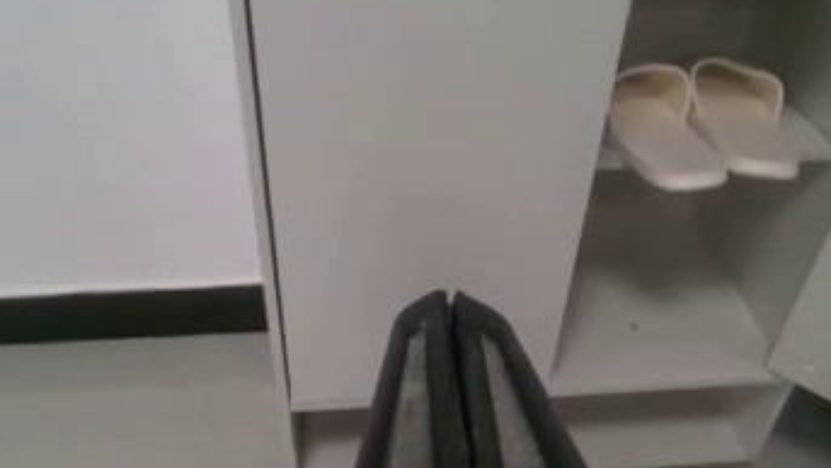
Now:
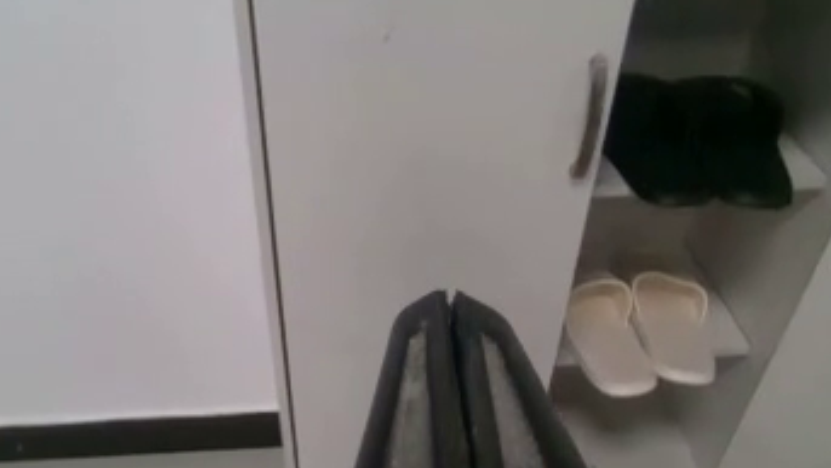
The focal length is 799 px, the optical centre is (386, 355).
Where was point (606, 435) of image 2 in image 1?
[646, 294]
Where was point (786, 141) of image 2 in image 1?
out of view
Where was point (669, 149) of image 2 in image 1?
out of view
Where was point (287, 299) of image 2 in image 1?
out of view
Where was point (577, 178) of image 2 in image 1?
out of view
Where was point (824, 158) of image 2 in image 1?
out of view
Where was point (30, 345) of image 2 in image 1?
out of view
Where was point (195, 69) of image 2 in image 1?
out of view
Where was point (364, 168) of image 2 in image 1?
out of view
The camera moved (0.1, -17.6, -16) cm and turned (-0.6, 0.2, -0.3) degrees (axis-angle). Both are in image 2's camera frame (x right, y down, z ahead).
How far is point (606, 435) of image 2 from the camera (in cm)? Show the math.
Match in image 1: (646, 294)
Lens distortion: small
Without the rotation = (646, 294) rotated by (0.6, -0.2, 0.3) degrees = (643, 287)
Disparity in y = 287 - 435 = -148 px
Pixels from centre = 287 - 355 = -68 px
Depth = (focal length * move down - pixels from centre * move ahead) / disparity = (799 * (-17.6) - (-68) * (-16)) / (-148) = (-14062.4 - 1088) / (-148) = -15150.4 / (-148) = 102.4 cm
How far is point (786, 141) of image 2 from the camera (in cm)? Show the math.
Match in image 1: out of view, so can't triangulate
Depth ≈ 74.7 cm
